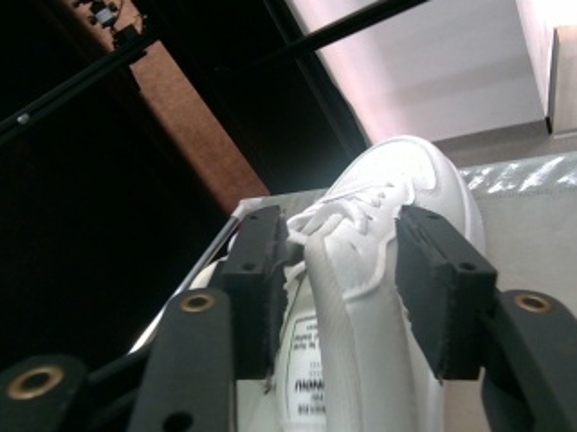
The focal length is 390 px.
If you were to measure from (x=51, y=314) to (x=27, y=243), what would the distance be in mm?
192

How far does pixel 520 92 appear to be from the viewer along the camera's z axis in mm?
1388

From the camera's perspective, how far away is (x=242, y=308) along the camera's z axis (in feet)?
0.255

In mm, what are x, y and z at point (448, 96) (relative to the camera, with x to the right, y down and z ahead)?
(633, -475, 1517)

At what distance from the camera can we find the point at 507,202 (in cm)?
22.1

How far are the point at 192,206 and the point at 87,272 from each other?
39.5 centimetres

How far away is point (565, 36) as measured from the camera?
1820 millimetres

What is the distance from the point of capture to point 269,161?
1.542 m

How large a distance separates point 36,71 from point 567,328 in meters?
1.285

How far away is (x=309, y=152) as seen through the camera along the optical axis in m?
1.514

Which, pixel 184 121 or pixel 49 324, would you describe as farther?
pixel 184 121

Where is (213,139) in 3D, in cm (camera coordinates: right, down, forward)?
(-27.4, -28.4, 146.4)

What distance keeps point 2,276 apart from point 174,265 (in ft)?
1.462

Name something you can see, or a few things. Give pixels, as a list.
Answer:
- sneaker [377,207]

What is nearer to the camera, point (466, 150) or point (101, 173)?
point (101, 173)

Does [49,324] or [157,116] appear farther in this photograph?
[157,116]

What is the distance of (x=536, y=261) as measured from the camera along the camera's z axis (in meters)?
0.186

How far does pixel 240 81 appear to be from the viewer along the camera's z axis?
4.531 feet
